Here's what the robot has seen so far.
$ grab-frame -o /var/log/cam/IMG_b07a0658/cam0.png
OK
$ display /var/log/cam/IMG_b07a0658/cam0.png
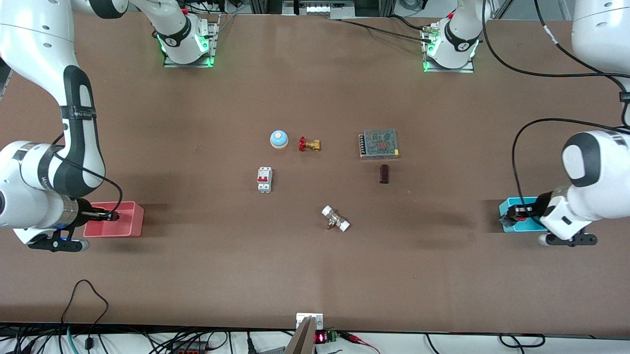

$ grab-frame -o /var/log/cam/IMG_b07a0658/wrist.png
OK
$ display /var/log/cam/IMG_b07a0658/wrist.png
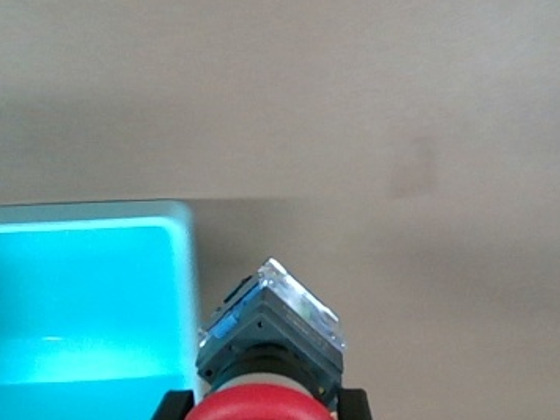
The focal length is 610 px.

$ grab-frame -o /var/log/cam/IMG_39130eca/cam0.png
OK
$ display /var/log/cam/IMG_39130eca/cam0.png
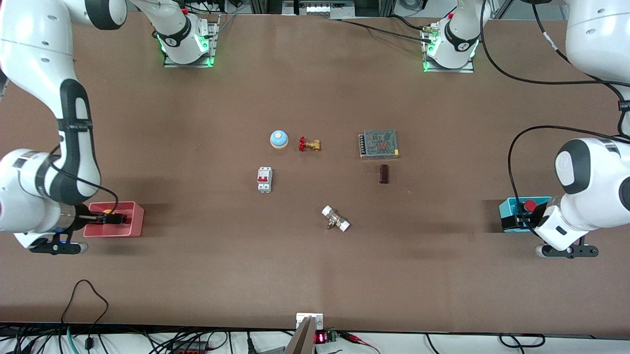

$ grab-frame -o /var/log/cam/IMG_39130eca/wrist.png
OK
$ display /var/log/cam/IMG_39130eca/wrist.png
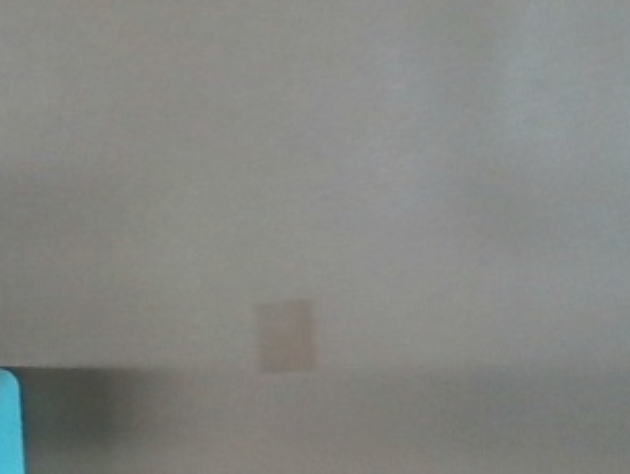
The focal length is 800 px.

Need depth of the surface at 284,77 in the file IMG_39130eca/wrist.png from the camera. approximately 31.4 cm
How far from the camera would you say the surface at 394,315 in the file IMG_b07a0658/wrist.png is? approximately 31.2 cm
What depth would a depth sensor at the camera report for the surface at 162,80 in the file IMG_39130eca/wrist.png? approximately 30.6 cm
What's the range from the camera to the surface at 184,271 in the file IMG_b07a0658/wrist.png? approximately 23.6 cm
